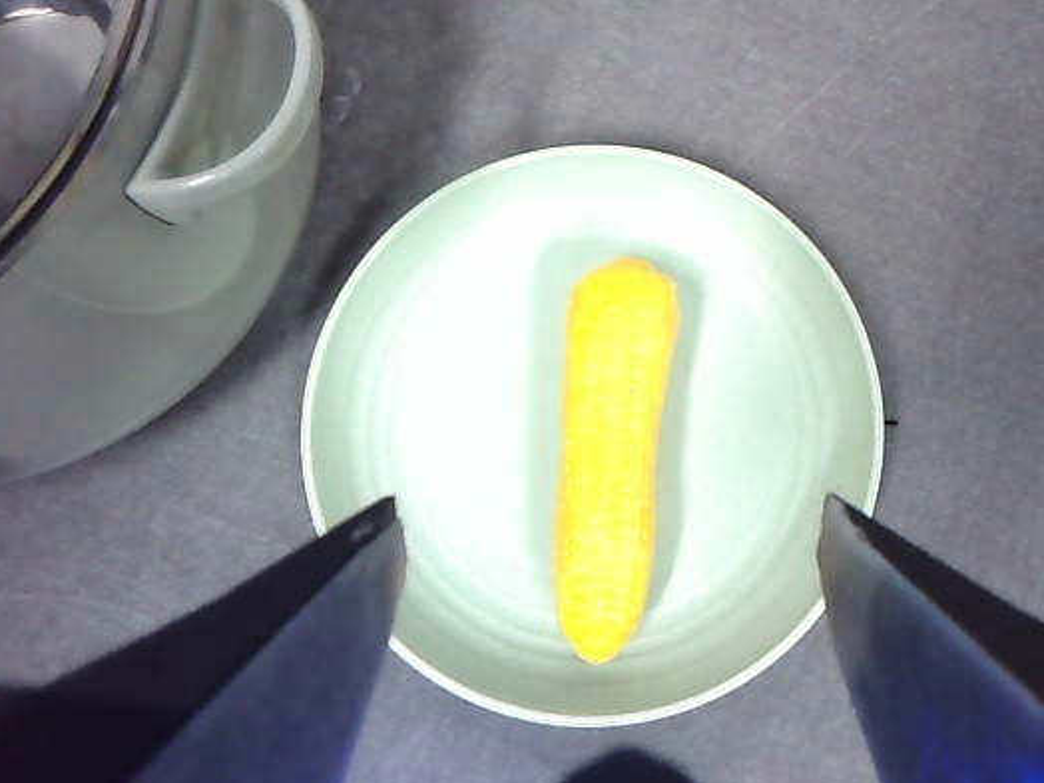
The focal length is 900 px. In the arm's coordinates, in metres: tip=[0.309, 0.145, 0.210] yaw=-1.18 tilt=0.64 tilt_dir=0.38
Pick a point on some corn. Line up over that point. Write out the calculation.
Corn: pixel (622, 323)
Where the gripper would land: (602, 560)
Gap right in the image ~ 0.005 m
Gap up in the image ~ 0.077 m
Image right, in the arm's axes = (cos(yaw), sin(yaw)) = (cos(-1.18), sin(-1.18)) = (0.381, -0.925)
Image up, in the arm's axes = (-sin(yaw), cos(yaw)) = (0.925, 0.381)
Move = gap right * image right + gap up * image up = 0.005 * (0.381, -0.925) + 0.077 * (0.925, 0.381) = (0.073, 0.025) m
New position = tip + move = (0.309, 0.145) + (0.073, 0.025) = (0.382, 0.170) m
Length of the move = sqrt(0.073**2 + 0.025**2) = 0.077 m
Lined up before the move (within 0.02 m)? 0.077 >= 0.02, so no
